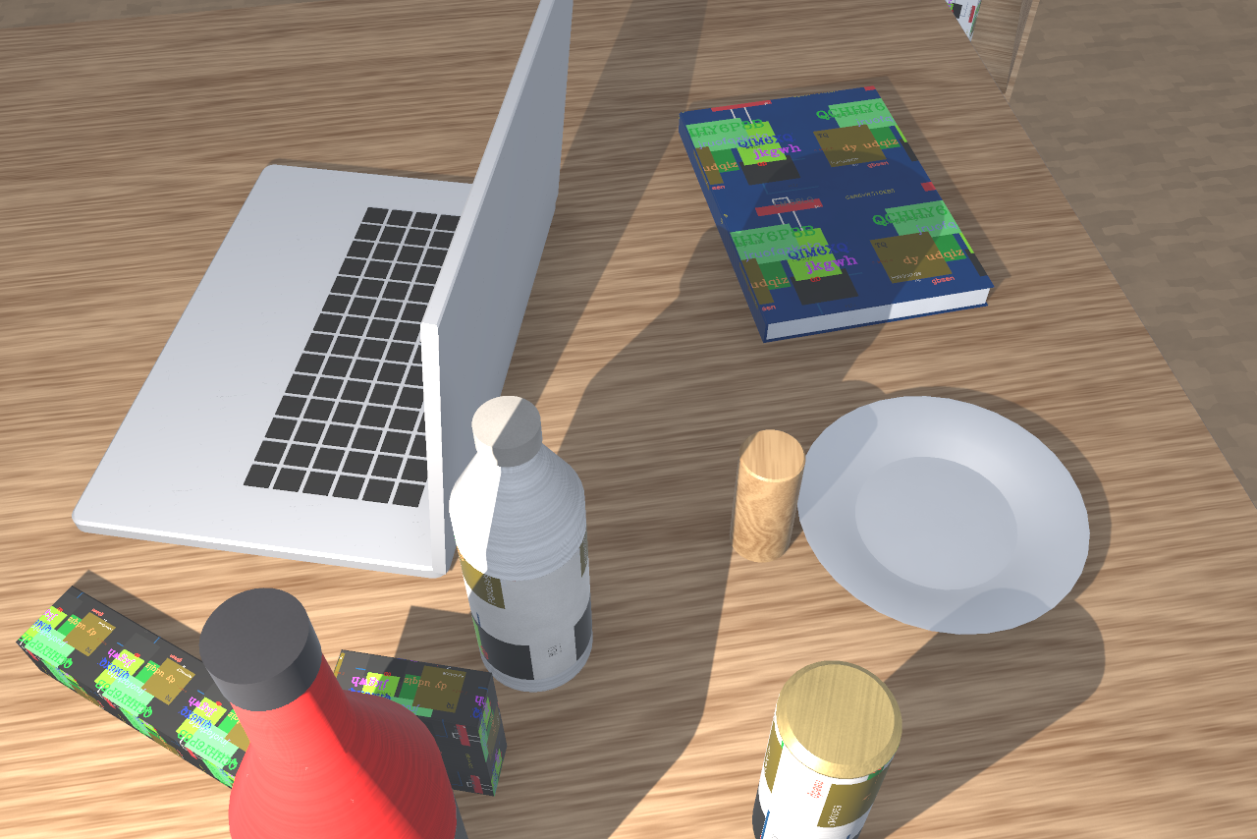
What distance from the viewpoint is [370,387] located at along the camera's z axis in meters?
0.757

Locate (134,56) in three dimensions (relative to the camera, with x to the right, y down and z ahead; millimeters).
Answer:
(-441, -324, 1020)

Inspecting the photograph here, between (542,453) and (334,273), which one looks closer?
(542,453)

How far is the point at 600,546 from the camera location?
27.23 inches

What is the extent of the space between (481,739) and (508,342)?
293mm

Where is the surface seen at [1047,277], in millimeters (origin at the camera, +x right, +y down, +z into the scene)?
(307, -104, 838)

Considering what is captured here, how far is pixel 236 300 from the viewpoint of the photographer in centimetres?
80.9

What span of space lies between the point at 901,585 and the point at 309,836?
15.66 inches

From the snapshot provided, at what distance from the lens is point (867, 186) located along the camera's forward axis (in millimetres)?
874

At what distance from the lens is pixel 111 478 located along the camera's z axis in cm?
71.0

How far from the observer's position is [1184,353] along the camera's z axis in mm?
1782

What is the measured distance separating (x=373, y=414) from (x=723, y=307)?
0.844 feet

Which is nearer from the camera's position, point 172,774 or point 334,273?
point 172,774

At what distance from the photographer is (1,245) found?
86.3 cm

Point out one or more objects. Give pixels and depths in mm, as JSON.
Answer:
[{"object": "plate", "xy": [943, 515], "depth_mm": 700}, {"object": "cylinder", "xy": [766, 494], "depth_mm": 629}]

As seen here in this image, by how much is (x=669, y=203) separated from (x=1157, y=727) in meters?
0.501

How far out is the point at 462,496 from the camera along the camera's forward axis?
53.0 cm

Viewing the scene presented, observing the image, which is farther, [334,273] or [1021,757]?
[334,273]
